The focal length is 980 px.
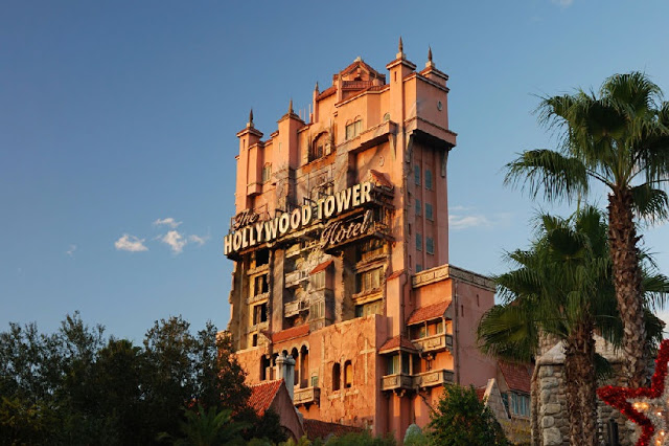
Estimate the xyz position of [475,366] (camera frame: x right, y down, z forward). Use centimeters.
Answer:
(865, 884, 6022)

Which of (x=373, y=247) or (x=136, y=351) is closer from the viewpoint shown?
(x=136, y=351)

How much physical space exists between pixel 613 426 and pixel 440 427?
4.80 meters

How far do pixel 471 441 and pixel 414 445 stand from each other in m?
4.78

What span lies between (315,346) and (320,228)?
28.0 ft

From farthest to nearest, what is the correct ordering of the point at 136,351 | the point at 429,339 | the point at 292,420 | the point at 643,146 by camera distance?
the point at 429,339, the point at 292,420, the point at 136,351, the point at 643,146

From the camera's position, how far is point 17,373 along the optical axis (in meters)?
35.8

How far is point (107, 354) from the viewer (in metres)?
34.8

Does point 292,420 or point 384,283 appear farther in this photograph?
point 384,283

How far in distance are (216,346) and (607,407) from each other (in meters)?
15.5

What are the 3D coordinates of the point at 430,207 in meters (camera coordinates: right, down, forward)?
(6.54, -1.04, 66.94)

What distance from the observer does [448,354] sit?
59500 millimetres

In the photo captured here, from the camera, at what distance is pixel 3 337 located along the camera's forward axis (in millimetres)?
36469

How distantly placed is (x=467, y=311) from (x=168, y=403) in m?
30.0

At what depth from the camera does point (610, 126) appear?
72.9ft

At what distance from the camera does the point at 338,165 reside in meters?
69.4

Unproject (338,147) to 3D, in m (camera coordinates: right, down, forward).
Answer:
(0.26, -5.43, 70.19)

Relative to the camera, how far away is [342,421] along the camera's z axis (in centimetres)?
6128

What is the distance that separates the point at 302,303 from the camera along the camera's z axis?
6838cm

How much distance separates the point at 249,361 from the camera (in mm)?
69375

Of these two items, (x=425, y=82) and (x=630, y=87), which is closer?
(x=630, y=87)

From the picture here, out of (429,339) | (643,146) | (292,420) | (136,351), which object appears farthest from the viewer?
(429,339)

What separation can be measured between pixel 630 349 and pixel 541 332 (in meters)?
5.51
